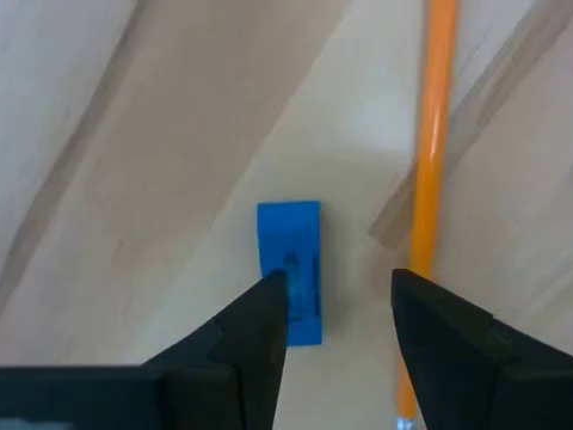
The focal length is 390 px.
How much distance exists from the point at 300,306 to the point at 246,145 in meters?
0.054

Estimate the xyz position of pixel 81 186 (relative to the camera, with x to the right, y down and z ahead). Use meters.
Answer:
(-0.066, -0.009, 0.127)

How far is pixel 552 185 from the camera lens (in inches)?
4.96

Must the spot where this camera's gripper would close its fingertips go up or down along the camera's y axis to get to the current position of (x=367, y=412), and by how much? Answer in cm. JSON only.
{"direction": "down", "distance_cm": 5.9}

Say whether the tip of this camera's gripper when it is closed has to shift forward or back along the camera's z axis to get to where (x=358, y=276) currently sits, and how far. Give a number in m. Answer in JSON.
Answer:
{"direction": "forward", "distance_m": 0.027}

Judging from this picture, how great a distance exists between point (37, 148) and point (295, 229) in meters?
0.085

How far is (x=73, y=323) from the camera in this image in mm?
141

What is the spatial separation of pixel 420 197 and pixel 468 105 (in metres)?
0.033

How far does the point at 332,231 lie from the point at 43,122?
0.097m

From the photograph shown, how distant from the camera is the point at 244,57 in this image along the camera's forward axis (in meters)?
0.116

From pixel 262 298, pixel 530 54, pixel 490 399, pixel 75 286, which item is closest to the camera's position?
pixel 490 399

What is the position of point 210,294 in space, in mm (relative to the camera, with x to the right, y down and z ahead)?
(-26, 28, 138)

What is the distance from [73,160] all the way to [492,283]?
5.84 inches

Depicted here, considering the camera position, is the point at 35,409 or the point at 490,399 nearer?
the point at 35,409

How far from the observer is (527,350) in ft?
0.196

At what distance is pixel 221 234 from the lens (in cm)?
13.2

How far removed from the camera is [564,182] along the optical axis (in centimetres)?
12.5

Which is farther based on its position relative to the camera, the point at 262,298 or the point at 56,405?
the point at 262,298

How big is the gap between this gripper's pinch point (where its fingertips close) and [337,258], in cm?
2.5

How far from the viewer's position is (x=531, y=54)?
115 millimetres

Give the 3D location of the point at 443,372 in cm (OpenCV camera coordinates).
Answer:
(3.0, 3.0, 7.3)

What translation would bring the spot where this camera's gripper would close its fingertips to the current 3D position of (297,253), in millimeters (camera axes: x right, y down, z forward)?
(-12, -8, 11)

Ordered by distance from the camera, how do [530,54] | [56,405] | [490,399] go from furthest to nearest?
[530,54] → [490,399] → [56,405]

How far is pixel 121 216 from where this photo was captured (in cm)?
13.0

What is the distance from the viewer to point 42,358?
0.145 metres

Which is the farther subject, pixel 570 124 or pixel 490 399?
pixel 570 124

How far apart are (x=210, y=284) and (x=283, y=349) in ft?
0.165
